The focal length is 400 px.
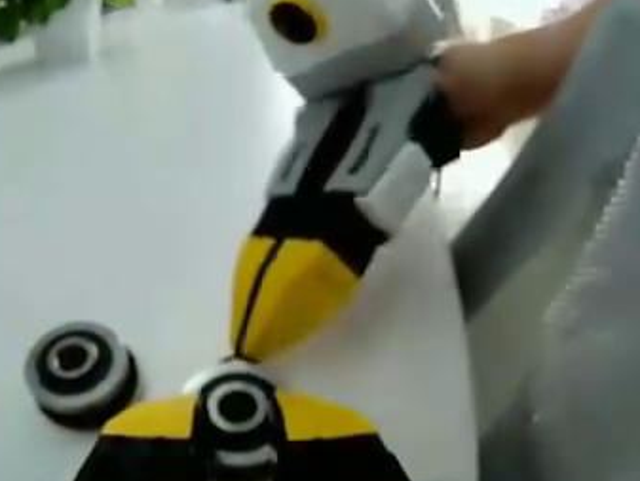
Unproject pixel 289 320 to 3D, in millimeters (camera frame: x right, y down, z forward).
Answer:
(-10, 28, 140)

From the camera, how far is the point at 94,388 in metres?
0.117

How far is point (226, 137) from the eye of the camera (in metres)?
0.337

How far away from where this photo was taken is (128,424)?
0.079m

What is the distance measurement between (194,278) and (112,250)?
0.055 m

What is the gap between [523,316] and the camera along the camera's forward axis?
0.188m

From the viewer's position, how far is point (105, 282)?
0.184 m

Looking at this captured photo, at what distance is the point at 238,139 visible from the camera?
1.101 feet

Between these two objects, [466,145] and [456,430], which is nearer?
[456,430]

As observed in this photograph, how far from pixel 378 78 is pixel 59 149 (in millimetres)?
290

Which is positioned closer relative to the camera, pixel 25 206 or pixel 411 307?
pixel 411 307

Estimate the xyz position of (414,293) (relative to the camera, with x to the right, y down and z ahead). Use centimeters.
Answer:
(5.0, 2.8, 20.6)

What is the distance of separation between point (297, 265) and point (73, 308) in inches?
4.56

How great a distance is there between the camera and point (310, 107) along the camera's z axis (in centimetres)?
20.8

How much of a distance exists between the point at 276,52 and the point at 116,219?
0.142m

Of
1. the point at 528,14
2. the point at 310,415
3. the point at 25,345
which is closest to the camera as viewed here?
the point at 310,415

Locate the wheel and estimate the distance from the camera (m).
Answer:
(236, 407), 0.124 m

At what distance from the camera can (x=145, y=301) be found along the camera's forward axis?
179mm
